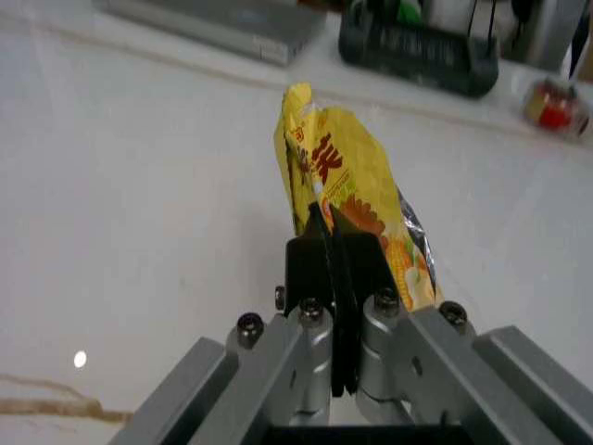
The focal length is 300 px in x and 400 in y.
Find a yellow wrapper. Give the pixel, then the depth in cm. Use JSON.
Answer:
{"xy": [348, 199], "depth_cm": 14.5}

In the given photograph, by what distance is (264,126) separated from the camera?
31.0 cm

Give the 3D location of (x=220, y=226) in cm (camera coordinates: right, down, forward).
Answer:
(-5.4, 0.2, 21.9)

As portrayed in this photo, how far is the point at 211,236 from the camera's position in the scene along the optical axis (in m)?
0.21

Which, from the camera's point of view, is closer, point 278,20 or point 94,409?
point 94,409

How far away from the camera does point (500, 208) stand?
266mm

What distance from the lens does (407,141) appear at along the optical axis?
0.32 meters

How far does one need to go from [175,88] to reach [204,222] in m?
0.18

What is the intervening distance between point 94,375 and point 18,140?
210 millimetres

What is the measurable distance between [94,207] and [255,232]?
0.12 m

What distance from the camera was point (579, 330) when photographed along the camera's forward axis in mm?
194

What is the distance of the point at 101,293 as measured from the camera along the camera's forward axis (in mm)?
177

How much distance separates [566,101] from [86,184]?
1.648 ft

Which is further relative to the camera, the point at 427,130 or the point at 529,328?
the point at 427,130

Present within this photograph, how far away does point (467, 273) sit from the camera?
0.21m

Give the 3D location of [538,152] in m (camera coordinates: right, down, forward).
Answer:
(0.277, -0.059, 0.334)

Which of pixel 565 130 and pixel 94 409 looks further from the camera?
pixel 565 130

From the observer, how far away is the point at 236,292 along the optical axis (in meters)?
0.19
